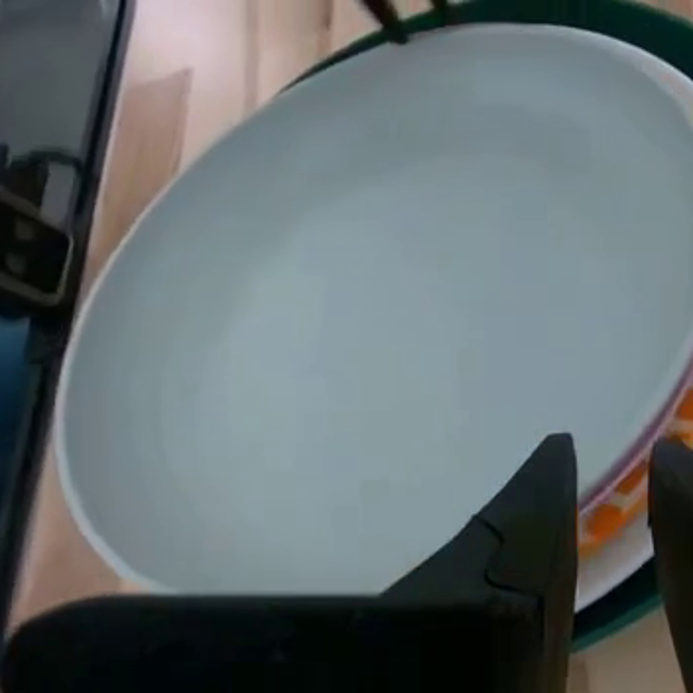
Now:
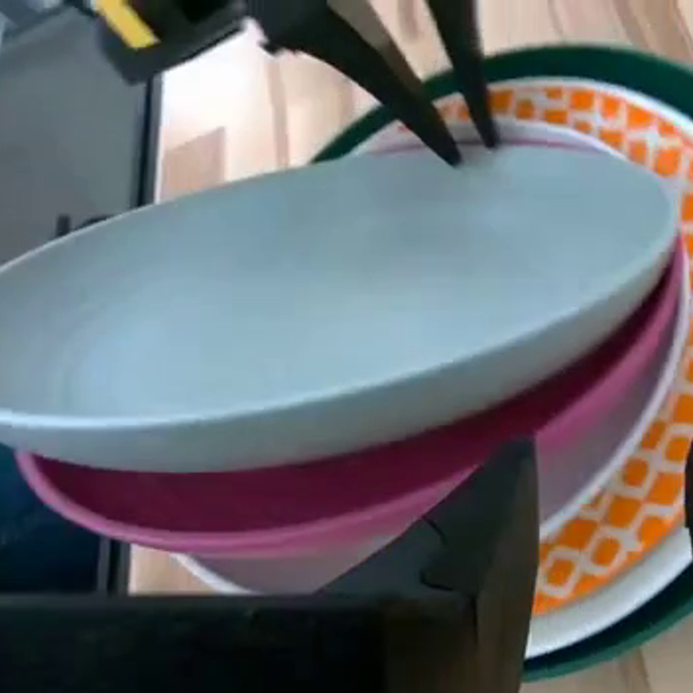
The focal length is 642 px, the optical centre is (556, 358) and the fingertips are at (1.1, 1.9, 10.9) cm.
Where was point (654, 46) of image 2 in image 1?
[654, 8]
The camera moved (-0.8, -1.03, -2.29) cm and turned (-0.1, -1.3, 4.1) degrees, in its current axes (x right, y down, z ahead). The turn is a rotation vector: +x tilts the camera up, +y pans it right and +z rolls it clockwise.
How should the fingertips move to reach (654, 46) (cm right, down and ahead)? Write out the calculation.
In image 1: (654, 8)
Lens distortion: small
Without the rotation = (654, 8) rotated by (0.1, 1.3, -4.1) degrees = (644, -1)
Shift in y = -1 - 46 = -47 px
Pixels from centre = -1 - 358 = -359 px
Depth = (focal length · move down - pixels from centre · move ahead) / shift = (642 · (-1.03) - (-359) · (-2.29)) / (-47) = (-661.26 - 822.11) / (-47) = -1483.37 / (-47) = 31.6 cm
Right of the camera ≈ 4.8 cm
Down from the camera ≈ -15.5 cm
Offset = (right, down, depth) - fingertips = (4.8, -15.5, 31.6) - (1.1, 1.9, 10.9) = (3.7, -17.4, 20.7) cm
Would closing now pinch that exact spot? no
